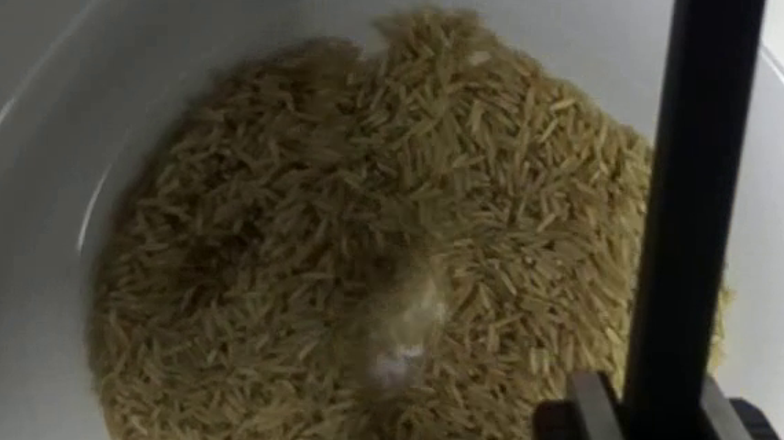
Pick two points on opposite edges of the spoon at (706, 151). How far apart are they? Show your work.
Actual size ≈ 1.2 cm
Endpoints: (656, 144), (741, 157)
Size in pixels = √((741 - 656)² + (157 - 144)²) = 86 px
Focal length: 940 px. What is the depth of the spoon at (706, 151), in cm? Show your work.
Depth = focal length · actual size / size in pixels = 940 · 1.2 / 86 = 13.1 cm
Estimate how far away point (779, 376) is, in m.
0.247
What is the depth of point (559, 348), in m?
0.238
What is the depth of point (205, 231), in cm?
22.6
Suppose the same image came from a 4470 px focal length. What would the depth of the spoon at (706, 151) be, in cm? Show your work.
Depth = focal length · actual size / size in pixels = 4470 · 1.2 / 86 = 62.4 cm
